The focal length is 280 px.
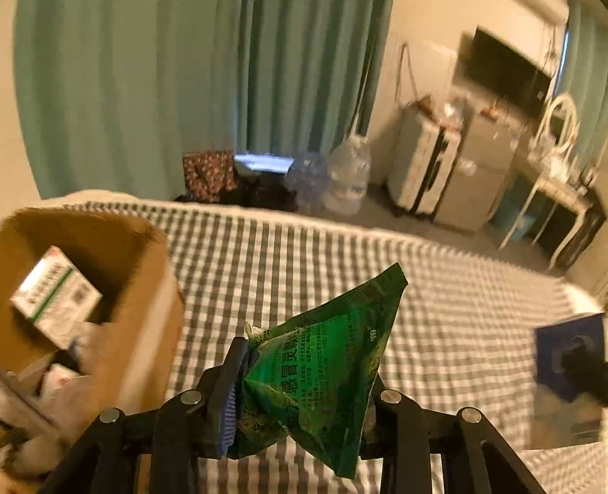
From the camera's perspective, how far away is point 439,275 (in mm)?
405

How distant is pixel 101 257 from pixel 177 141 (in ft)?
3.386

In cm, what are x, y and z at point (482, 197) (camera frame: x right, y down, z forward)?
(114.8, -34.1, 149.2)

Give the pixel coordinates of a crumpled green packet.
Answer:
(328, 363)

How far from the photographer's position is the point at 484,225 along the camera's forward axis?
1790 millimetres

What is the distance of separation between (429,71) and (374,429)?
1.955 meters

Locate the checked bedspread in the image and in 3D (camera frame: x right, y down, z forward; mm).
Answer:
(458, 300), at (240, 77, 373)

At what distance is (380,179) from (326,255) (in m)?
1.669

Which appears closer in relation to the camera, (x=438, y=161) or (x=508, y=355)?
(x=508, y=355)

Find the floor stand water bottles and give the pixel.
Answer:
(346, 178)

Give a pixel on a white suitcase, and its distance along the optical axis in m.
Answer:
(422, 169), 1.445 m

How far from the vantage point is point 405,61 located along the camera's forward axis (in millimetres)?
1385

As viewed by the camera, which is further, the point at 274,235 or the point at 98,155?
the point at 98,155

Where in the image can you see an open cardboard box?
(138, 246)

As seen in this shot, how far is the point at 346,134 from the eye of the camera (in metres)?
1.790

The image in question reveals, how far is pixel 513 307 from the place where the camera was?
37.8cm

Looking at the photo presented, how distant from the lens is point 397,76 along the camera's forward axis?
145.7 cm

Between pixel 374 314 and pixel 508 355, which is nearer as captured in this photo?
pixel 374 314

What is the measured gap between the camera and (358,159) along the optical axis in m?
1.371

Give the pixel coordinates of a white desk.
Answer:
(558, 191)

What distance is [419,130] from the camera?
4.382 feet

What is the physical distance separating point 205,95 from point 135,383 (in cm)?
147.3

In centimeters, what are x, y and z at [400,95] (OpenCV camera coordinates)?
(63.0, -99.8, 153.7)
